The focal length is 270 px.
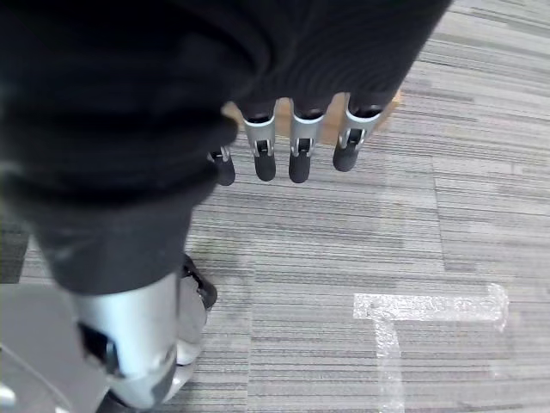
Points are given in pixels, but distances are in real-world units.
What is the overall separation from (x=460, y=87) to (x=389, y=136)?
26.3cm

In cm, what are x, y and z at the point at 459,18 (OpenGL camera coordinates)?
(59.0, 60.0, -79.3)

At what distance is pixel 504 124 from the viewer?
2.370 feet

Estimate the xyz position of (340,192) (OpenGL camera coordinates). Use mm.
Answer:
(188, 67, -638)

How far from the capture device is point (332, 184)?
2.100 ft

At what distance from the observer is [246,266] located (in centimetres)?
57.2

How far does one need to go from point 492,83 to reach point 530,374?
739 millimetres

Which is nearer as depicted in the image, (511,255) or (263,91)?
(263,91)

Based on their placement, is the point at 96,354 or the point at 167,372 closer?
the point at 96,354

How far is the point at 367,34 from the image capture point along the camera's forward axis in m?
0.063

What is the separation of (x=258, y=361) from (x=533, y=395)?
596mm

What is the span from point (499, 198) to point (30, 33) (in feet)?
2.926

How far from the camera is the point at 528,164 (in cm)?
70.1

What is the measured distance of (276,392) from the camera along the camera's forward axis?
521mm

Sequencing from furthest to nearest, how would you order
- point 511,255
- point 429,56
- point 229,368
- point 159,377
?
point 429,56
point 511,255
point 229,368
point 159,377

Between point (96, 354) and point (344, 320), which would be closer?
point (96, 354)

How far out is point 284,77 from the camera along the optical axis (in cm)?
7.7

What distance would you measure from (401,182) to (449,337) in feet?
1.177

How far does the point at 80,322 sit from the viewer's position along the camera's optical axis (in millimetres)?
80

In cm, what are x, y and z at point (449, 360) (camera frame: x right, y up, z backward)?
(40.3, -29.8, -57.7)

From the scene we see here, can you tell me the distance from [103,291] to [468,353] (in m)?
0.760

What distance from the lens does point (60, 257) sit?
0.206ft

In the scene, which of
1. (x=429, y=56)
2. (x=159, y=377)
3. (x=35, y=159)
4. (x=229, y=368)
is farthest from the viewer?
(x=429, y=56)
